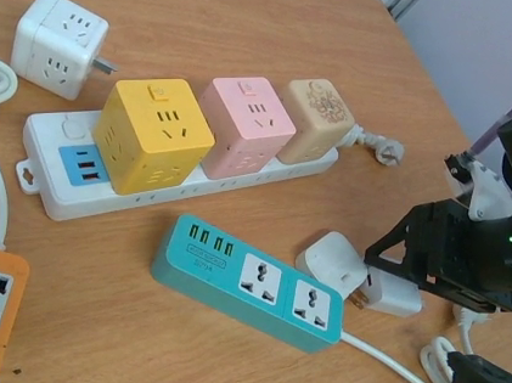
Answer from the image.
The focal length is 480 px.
[request] Sweeping your eyes left to right across the picture, which one do you see second, the teal power strip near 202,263 or the beige cube near 321,117?
[reply] the beige cube
[request] Suppose a toss meant for the teal power strip hit the beige cube near 321,117 instead. Did it go wide to the left or right of the target, as seen by the camera?
[reply] right
